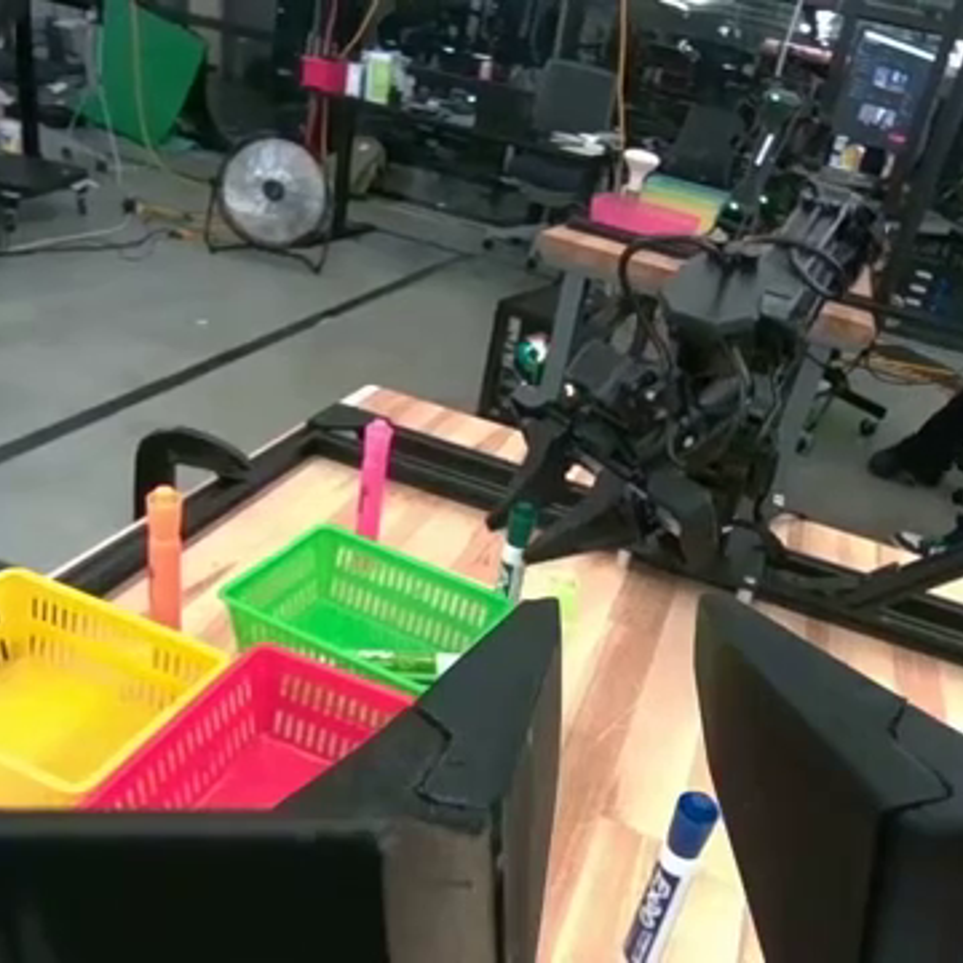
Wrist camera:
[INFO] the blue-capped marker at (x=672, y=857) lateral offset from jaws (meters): right 0.038
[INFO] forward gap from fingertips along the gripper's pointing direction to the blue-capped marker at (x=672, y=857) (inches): 7.5
